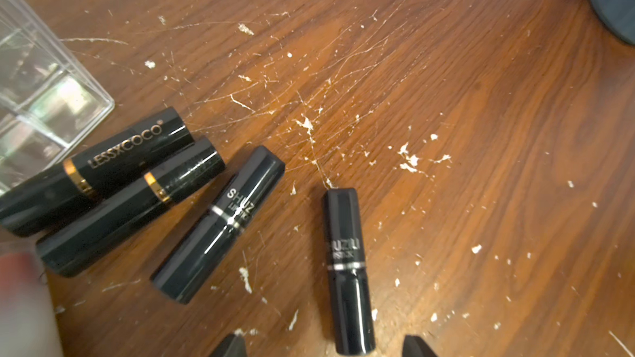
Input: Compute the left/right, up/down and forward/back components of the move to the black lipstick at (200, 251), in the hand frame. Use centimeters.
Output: left 5.4 cm, up 0.9 cm, forward 3.4 cm
